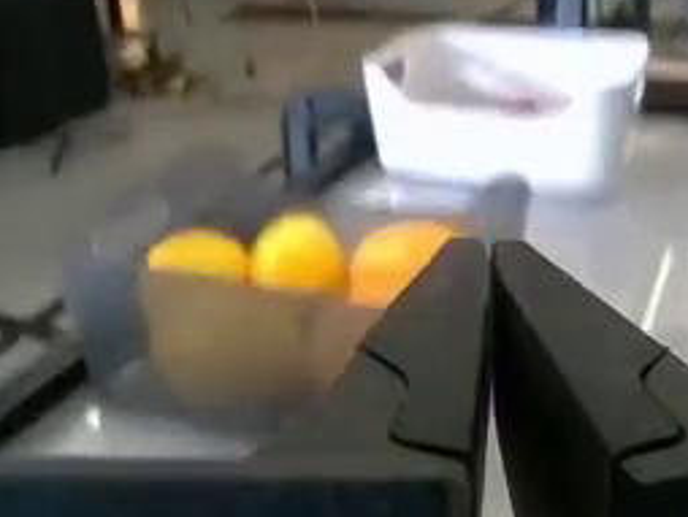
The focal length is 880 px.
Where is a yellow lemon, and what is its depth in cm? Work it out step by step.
Location: (296, 247)
Edge pixels: (253, 249), (342, 254)
Apparent size = √((342 - 253)² + (254 - 249)²) = 89 px
True size ≈ 4.5 cm
Depth = focal length · true size / apparent size = 880 · 4.5 / 89 = 44.5 cm
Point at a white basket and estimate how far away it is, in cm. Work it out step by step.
Location: (497, 115)
Edge pixels: (370, 103), (633, 114)
Apparent size = √((633 - 370)² + (114 - 103)²) = 263 px
True size ≈ 18.2 cm
Depth = focal length · true size / apparent size = 880 · 18.2 / 263 = 60.9 cm
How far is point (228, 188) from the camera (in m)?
0.486
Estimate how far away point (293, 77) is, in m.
3.991
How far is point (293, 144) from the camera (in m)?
0.746
